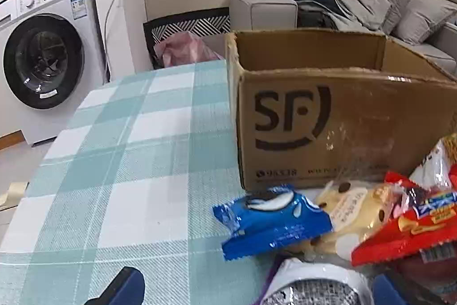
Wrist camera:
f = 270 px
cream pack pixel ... (348, 211)
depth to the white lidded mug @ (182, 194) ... Not in view.
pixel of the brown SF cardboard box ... (351, 113)
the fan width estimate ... Not found.
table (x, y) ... (124, 162)
